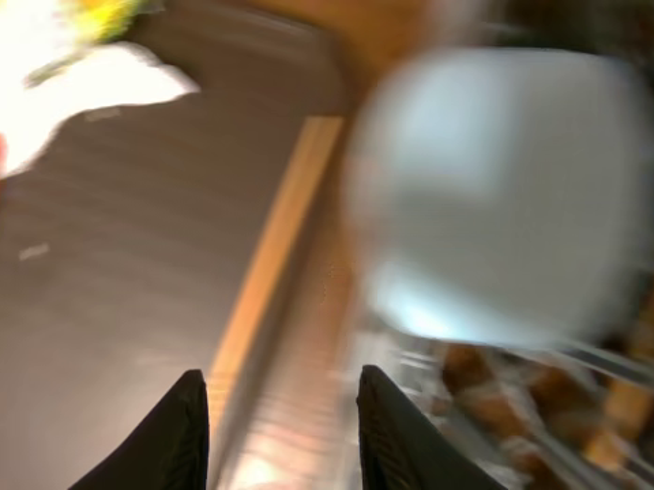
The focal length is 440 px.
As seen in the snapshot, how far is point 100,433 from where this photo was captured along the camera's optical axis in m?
0.268

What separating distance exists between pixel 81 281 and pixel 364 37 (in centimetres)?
23.6

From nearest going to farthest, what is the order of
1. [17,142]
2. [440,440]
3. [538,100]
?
[440,440] → [538,100] → [17,142]

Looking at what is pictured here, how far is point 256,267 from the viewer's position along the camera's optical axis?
0.272m

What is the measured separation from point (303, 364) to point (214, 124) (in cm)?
16.0

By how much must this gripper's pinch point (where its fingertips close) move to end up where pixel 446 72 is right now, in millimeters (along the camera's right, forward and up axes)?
(48, 56, 92)

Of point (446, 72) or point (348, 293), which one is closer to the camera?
point (446, 72)

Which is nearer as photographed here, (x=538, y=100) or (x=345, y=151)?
(x=538, y=100)

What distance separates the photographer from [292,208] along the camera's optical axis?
0.272 m

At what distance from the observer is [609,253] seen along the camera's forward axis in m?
0.163

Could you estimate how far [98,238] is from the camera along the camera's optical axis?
10.62 inches

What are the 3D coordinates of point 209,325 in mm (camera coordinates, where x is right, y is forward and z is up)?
(-74, 271, -51)

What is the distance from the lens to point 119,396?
269 mm

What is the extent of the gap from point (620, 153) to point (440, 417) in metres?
0.172

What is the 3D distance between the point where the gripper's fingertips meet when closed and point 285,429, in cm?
19.7

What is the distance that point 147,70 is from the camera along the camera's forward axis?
260 millimetres

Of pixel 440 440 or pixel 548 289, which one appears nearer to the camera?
pixel 440 440

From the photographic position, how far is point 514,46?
26.7cm

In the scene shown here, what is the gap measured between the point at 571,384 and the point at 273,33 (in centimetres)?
27.6

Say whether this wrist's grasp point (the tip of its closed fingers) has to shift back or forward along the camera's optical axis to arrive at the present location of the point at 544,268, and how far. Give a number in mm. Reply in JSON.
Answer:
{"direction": "forward", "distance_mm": 64}

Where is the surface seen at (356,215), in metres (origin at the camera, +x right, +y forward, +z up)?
(0.017, 0.275, 0.018)

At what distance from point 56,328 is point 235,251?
126 millimetres

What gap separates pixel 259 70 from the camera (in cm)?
27.3

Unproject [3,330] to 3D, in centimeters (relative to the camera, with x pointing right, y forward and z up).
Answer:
(-21.0, 26.7, -5.5)

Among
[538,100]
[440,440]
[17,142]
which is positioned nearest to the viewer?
[440,440]

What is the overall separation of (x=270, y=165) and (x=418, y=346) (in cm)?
14.0

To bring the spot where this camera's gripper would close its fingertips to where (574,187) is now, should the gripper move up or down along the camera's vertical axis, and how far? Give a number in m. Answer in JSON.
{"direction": "up", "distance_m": 0.054}
